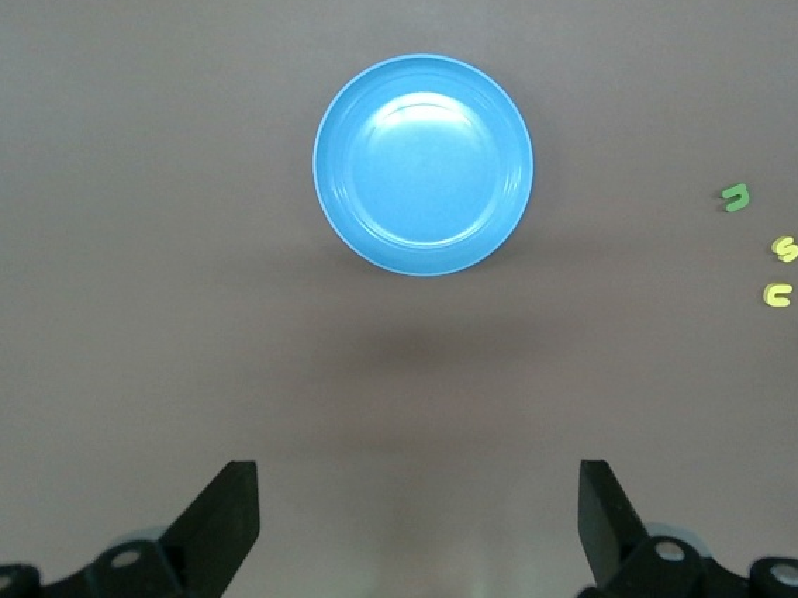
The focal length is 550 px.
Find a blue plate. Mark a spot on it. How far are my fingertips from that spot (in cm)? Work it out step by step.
Where the fingertips would meet: at (420, 472), depth ≈ 16.4 cm
Blue plate: at (424, 147), depth ≈ 50.3 cm
Ahead = object depth − fingertip depth = 50.3 − 16.4 = 33.9 cm
Right of the fingertips ≈ -1.8 cm
Down from the fingertips ≈ -17.3 cm
Distance = √(ahead² + right² + down²) = √(33.9² + (-1.8)² + (-17.3)²) = 38.1 cm
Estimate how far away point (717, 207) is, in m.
0.532
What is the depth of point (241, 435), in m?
0.572
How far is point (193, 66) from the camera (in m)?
0.485
